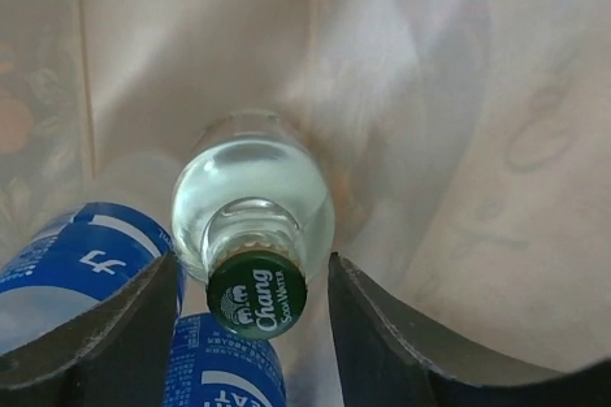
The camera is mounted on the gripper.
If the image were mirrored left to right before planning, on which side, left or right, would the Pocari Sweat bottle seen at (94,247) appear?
right
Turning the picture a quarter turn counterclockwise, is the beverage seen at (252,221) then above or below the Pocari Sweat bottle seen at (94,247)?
above
